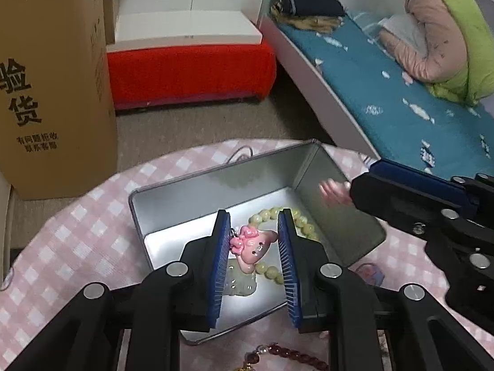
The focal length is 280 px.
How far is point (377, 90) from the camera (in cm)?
101.7
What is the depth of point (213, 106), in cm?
138.9
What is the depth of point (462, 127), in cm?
104.9
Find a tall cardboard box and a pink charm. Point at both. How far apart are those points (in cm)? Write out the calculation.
Tall cardboard box: at (40, 80), depth ~ 53.7 cm
Pink charm: at (251, 245), depth ~ 12.4 cm
Gap across the image ~ 60.0 cm
Depth gap = 53.7 - 12.4 = 41.3 cm
Total distance = sqrt(gap across the image**2 + depth gap**2) = sqrt(60.0**2 + 41.3**2) = 72.8 cm
